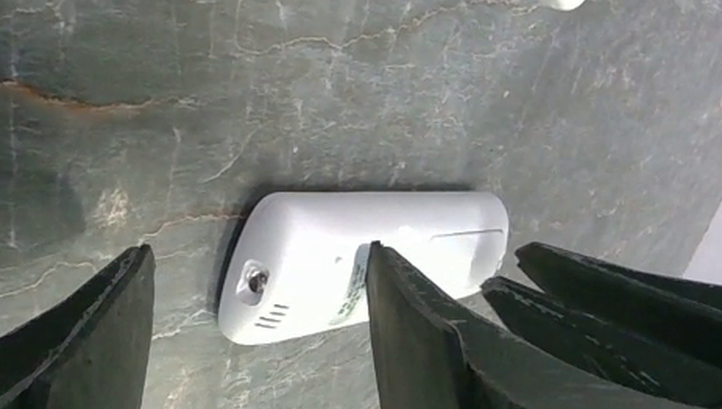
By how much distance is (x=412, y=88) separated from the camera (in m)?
0.22

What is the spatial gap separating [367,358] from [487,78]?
121mm

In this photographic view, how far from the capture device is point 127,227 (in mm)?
155

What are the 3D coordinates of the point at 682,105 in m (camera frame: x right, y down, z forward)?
(0.214, -0.068, 0.482)

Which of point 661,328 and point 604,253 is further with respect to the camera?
point 604,253

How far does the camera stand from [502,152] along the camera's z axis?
0.29 meters

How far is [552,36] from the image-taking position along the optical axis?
28.4 centimetres

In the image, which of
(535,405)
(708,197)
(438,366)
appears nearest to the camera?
(535,405)

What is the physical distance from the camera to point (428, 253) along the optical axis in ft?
0.76

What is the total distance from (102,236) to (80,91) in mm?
37

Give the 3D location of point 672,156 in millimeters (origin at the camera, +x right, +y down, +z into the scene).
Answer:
(226, -36, 525)

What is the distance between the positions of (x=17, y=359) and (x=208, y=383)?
0.13 meters

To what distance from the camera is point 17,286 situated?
0.452 ft

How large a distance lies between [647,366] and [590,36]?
0.16 metres

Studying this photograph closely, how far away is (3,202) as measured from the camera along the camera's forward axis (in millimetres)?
127

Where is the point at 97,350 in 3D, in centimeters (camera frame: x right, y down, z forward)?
(-3.7, 2.0, 9.0)

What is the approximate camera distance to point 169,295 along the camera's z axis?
175mm

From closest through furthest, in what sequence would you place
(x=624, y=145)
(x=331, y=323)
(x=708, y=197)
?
(x=331, y=323) < (x=624, y=145) < (x=708, y=197)

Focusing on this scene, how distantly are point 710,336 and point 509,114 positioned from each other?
0.11m

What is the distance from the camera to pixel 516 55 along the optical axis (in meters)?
0.27

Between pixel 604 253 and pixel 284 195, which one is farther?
pixel 604 253

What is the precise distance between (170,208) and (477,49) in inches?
5.18
